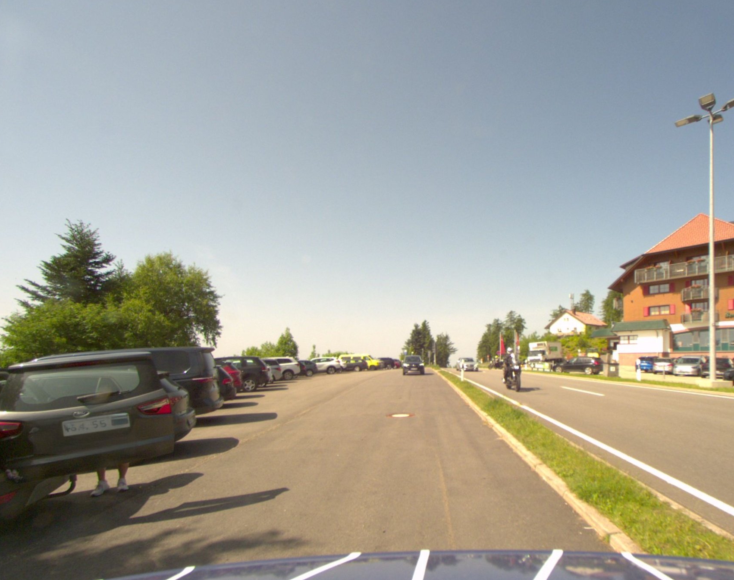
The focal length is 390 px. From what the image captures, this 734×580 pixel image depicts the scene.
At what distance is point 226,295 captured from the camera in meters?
30.1

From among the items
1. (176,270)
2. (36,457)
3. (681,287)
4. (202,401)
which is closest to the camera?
(36,457)

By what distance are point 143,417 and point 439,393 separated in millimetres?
13202

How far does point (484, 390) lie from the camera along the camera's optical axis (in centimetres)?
1613

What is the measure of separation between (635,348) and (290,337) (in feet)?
145

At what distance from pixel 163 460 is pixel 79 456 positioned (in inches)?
25.1

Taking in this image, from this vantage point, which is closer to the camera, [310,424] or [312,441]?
[312,441]

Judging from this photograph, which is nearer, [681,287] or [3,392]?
[3,392]

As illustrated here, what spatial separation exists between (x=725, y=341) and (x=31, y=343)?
60792mm

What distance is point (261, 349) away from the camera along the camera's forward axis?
43.6 metres

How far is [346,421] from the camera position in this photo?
977 centimetres

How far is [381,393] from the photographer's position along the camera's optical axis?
16.7 metres

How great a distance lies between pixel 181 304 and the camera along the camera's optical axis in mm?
27700

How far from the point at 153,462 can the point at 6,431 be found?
1078mm

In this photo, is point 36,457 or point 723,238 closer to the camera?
point 36,457

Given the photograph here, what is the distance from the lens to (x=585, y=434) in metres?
6.72

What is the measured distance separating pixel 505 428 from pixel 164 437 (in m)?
5.85

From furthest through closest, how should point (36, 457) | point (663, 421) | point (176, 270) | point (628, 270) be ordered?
point (628, 270) > point (176, 270) > point (663, 421) > point (36, 457)

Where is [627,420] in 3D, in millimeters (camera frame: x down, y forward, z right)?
(2969, 7945, 6033)

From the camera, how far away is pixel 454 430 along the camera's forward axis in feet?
26.0

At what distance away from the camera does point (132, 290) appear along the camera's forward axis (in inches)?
987

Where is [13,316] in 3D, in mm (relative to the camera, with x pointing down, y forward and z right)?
(1526, 20725, -15895)

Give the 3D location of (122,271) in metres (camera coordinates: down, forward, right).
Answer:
(-0.87, 29.18, -15.67)
